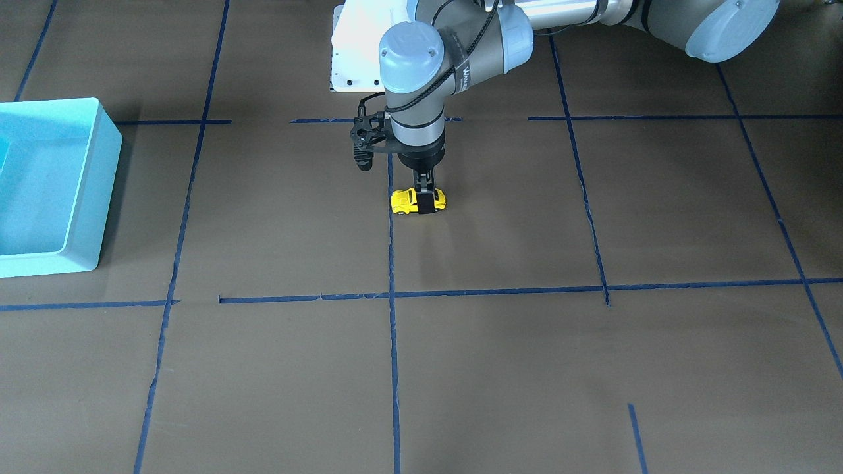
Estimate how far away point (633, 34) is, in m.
1.133
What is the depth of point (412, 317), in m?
0.817
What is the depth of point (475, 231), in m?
0.896
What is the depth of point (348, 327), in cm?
80.8
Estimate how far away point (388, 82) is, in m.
0.543
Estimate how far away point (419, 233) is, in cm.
88.5
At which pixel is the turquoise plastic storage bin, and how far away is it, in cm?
(59, 158), 91.8 cm
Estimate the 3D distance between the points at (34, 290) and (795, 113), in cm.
162.9
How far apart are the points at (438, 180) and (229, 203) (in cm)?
41.7
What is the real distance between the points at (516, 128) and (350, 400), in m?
0.659
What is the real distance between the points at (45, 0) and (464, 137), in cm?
105.4
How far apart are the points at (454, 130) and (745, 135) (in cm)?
65.2
